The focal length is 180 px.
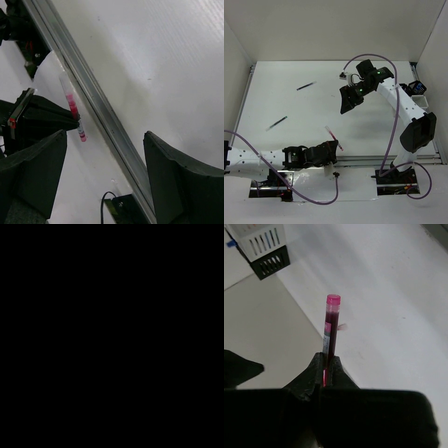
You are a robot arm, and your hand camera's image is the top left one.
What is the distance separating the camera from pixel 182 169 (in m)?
0.073

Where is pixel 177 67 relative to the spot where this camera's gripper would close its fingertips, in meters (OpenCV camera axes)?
(0.117, -0.094, 0.158)

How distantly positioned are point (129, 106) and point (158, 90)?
72 mm

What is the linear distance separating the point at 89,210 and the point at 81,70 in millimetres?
412

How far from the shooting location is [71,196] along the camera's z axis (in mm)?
591

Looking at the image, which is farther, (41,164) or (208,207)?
(41,164)

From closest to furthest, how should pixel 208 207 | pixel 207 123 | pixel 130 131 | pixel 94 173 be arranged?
pixel 208 207
pixel 207 123
pixel 130 131
pixel 94 173

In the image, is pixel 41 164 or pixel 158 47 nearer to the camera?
pixel 41 164

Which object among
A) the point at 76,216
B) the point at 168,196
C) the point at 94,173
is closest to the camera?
the point at 168,196

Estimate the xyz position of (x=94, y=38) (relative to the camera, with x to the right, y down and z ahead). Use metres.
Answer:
(-0.036, -0.155, 0.387)

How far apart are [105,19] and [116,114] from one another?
0.643ft

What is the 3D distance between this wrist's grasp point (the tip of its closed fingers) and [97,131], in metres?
0.298

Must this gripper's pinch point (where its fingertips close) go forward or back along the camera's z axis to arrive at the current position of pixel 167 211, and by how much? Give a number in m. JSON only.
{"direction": "back", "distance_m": 0.063}

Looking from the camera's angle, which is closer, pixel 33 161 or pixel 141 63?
pixel 33 161

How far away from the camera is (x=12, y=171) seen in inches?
2.77

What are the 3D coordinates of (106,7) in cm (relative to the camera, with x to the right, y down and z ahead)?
(-1.0, -20.3, 35.3)

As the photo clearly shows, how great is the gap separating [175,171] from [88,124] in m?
0.390

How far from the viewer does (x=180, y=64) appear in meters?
0.304

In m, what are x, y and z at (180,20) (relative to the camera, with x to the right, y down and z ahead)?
(0.109, -0.145, 0.286)

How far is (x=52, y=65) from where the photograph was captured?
0.471 m

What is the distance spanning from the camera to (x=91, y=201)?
535mm

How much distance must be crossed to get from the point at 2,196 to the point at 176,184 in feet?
0.214

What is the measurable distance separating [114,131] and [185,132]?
158mm

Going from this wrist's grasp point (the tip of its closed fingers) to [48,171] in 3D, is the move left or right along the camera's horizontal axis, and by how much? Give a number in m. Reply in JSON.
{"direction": "left", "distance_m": 0.031}

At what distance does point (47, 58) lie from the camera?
0.475 metres

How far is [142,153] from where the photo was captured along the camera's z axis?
1.291ft

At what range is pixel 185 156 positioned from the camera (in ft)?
0.307
